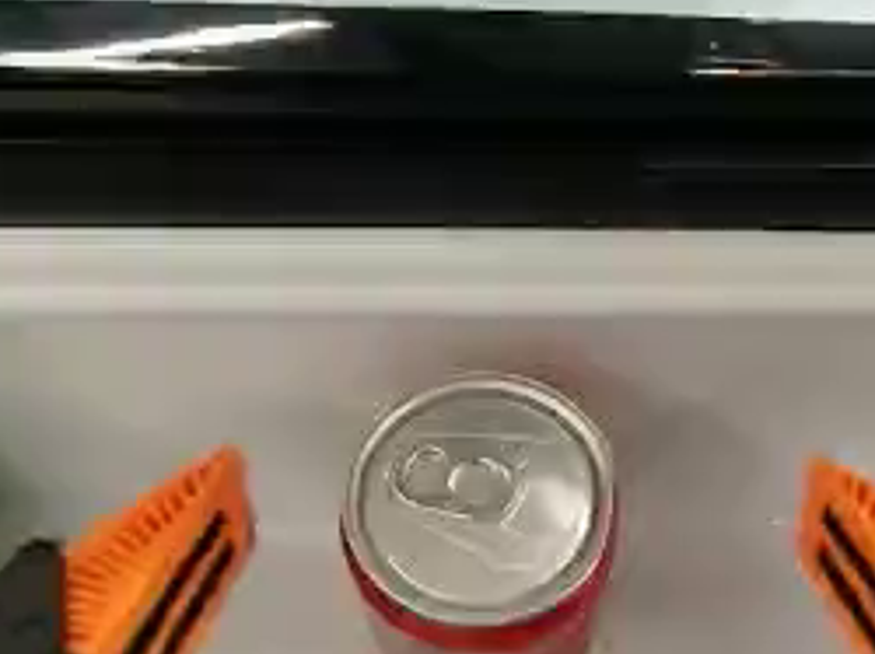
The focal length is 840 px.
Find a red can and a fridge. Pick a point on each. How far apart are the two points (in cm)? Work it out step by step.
Red can: at (481, 501), depth ≈ 16.3 cm
Fridge: at (61, 250), depth ≈ 14.5 cm
Gap across the image ≈ 8.6 cm
Depth gap = 16.3 − 14.5 = 1.8 cm
Distance = √(gap across the image² + depth gap²) = √(8.6² + 1.8²) = 8.8 cm
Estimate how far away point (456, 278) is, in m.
0.151
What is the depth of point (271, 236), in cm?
14.7
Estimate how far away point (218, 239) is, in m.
0.147
